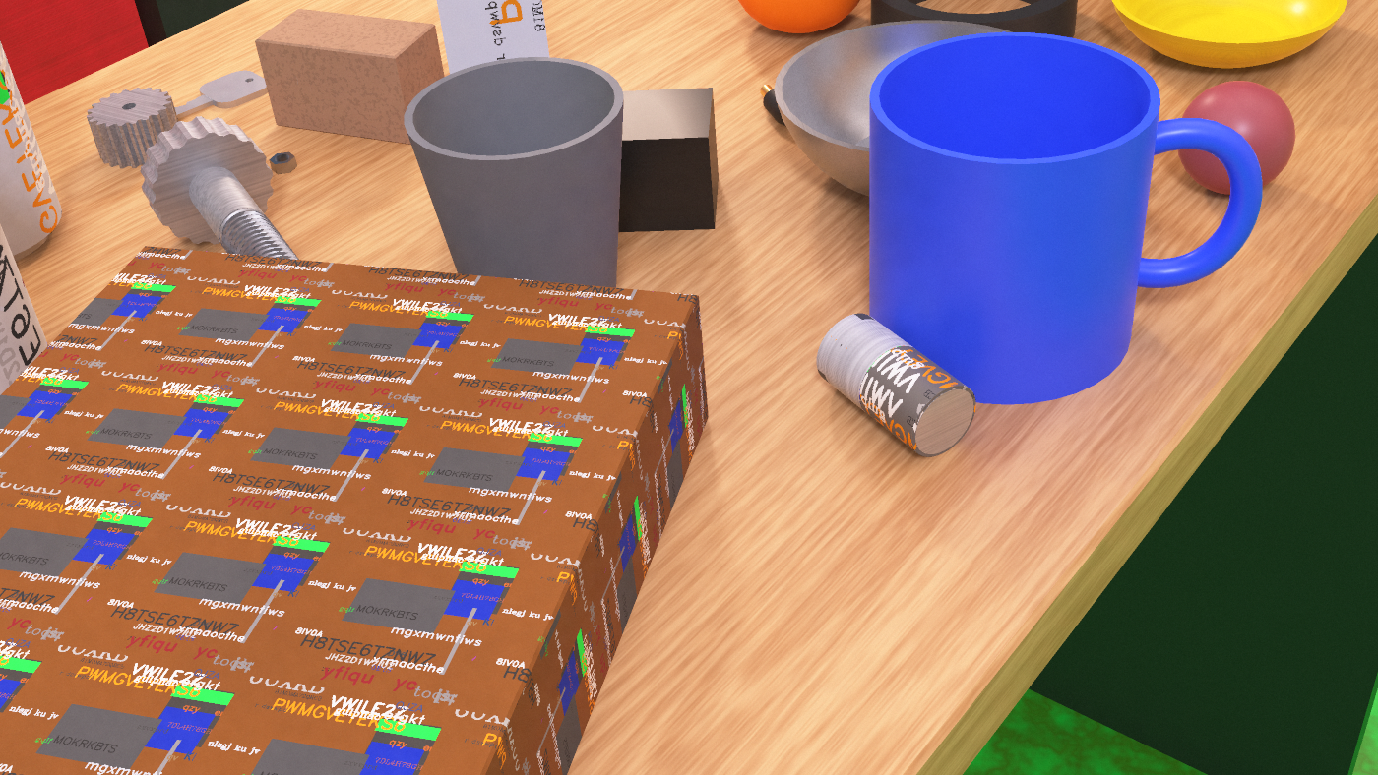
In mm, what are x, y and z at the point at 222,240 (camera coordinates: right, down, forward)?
(-173, -55, 578)

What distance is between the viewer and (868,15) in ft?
2.475

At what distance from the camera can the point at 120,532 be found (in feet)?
1.356

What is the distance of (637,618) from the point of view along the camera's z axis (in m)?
0.444

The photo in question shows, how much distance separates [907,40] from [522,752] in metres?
0.394

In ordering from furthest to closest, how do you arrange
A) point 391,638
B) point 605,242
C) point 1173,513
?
1. point 1173,513
2. point 605,242
3. point 391,638

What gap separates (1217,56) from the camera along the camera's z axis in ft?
2.165

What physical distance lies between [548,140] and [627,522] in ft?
0.604

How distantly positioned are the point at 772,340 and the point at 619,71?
9.04 inches

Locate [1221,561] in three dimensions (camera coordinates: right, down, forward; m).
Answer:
(0.371, 0.121, 1.084)

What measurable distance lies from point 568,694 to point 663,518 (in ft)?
0.288

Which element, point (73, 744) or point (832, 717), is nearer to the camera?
point (73, 744)

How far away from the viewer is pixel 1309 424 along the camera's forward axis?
0.980 metres

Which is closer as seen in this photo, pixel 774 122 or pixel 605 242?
pixel 605 242

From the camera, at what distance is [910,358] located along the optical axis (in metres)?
0.490

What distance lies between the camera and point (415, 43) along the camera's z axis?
2.193 ft

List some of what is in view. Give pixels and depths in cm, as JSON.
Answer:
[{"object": "gear", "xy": [130, 125], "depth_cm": 67.2}, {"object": "nut", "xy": [282, 162], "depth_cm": 66.6}]

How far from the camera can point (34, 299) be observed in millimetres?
603
